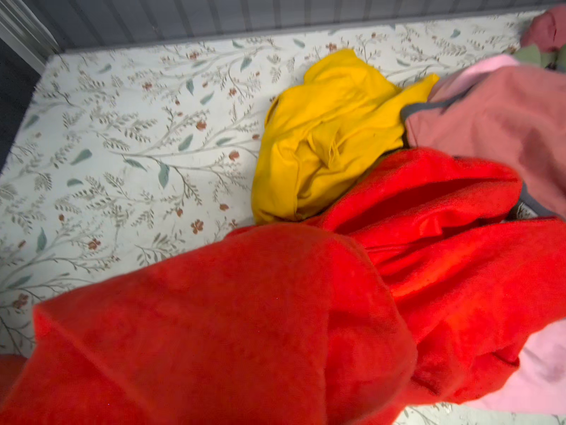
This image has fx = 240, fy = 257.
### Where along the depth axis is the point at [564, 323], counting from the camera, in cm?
Approx. 23.2 cm.

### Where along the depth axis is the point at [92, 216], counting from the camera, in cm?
Approx. 32.0 cm.

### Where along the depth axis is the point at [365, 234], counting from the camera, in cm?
Approx. 17.4 cm.

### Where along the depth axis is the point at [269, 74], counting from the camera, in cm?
Approx. 39.2 cm.

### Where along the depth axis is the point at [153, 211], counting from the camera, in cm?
Approx. 31.7 cm.

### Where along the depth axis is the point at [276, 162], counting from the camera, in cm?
Approx. 24.1 cm.

